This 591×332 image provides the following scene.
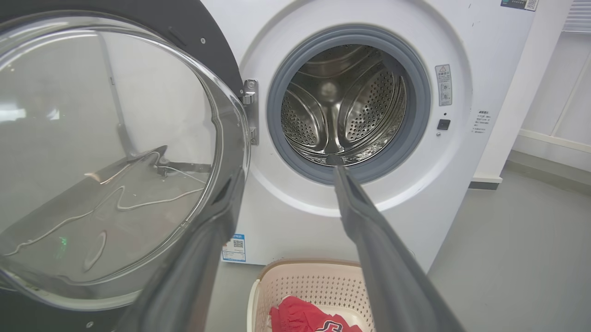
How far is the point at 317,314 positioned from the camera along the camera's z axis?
510 mm

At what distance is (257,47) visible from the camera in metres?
0.437

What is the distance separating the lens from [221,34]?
1.117 feet

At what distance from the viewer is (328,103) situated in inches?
33.41

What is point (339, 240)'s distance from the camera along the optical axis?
23.87 inches

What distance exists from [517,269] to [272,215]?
0.856 m

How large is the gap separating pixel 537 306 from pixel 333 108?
87.1 centimetres

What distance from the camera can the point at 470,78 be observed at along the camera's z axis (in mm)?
418

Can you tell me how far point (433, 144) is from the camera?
49.6 cm

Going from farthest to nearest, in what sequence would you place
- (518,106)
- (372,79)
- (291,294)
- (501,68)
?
(518,106) > (372,79) > (291,294) > (501,68)

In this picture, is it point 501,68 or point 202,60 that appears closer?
point 202,60

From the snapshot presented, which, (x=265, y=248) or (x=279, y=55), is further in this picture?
(x=265, y=248)

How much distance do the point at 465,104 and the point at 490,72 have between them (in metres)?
0.069

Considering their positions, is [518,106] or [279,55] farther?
[518,106]

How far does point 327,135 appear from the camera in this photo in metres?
0.894

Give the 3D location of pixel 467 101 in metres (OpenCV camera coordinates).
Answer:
(0.348, -0.117, 0.441)

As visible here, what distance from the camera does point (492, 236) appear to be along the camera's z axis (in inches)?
33.90

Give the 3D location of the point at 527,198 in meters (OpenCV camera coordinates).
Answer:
(1.203, 0.198, 1.100)

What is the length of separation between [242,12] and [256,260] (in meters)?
0.614

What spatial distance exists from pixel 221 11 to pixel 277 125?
234 millimetres

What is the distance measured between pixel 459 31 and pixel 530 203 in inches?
47.37

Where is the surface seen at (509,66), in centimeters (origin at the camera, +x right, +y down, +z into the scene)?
(40.5, -17.5, 40.1)

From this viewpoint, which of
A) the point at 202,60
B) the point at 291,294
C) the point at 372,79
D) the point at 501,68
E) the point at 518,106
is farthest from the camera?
the point at 518,106
